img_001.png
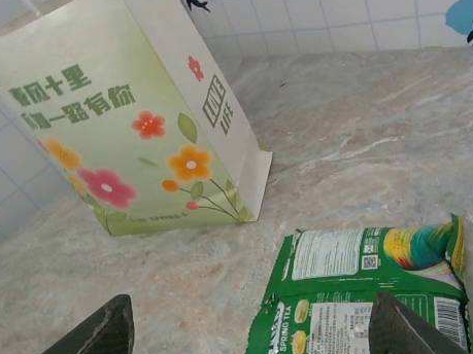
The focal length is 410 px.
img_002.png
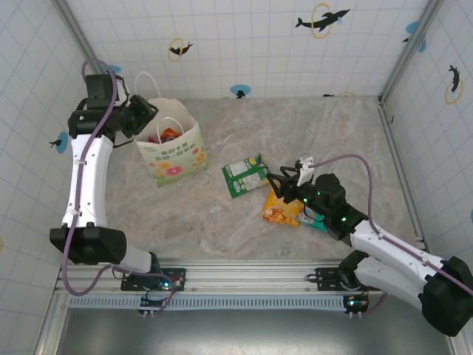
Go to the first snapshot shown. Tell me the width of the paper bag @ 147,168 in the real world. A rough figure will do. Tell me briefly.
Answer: Width-wise, the paper bag @ 147,168 comes in at 196 mm.
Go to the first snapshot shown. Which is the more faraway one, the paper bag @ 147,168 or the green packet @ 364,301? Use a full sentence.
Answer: From the camera's viewpoint, the farther of the paper bag @ 147,168 and the green packet @ 364,301 is the paper bag.
